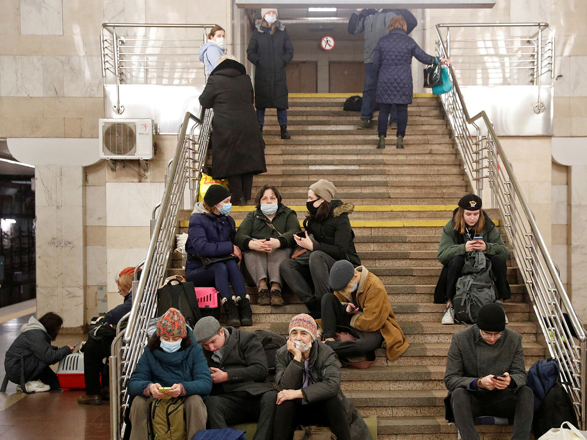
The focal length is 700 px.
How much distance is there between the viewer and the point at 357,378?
19.3 feet

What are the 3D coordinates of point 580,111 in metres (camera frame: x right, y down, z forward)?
(4.95, -1.88, 11.76)

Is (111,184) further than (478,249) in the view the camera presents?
Yes

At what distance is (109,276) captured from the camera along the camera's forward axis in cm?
1137

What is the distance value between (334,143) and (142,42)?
4044 millimetres

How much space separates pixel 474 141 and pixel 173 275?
5248mm

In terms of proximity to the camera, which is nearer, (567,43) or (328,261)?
(328,261)

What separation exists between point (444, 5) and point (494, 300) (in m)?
2.64

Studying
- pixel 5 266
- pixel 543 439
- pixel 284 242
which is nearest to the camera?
pixel 543 439

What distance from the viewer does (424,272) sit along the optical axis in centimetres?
730

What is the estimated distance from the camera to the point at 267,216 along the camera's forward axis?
7081mm

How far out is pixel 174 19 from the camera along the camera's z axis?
39.9 feet

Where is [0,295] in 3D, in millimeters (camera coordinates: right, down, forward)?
(-7415, 1924, 18077)

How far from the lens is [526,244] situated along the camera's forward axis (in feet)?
22.0

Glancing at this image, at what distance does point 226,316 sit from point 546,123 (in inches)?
264

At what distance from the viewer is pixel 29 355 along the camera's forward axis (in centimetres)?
777

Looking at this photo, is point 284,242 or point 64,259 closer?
point 284,242

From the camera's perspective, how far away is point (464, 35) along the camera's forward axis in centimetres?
1210

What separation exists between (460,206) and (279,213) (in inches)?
71.4

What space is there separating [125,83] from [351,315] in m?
7.83

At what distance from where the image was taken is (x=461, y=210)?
665 centimetres

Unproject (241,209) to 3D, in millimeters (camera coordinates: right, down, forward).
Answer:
(-611, -127, 8344)

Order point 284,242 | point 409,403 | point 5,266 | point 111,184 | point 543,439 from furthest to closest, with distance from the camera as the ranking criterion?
1. point 5,266
2. point 111,184
3. point 284,242
4. point 409,403
5. point 543,439
